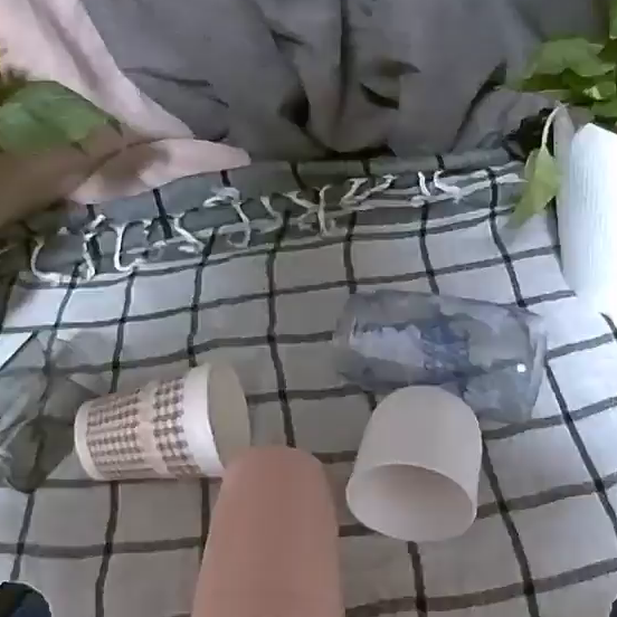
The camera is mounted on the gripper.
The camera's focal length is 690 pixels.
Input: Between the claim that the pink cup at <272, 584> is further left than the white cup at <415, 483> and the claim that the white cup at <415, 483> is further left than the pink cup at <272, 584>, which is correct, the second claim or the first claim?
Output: The first claim.
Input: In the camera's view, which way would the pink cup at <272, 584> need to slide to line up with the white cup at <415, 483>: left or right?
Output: Right.
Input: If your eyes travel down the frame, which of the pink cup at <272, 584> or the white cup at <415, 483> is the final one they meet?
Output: The pink cup.
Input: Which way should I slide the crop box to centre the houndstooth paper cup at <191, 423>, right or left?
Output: Left.
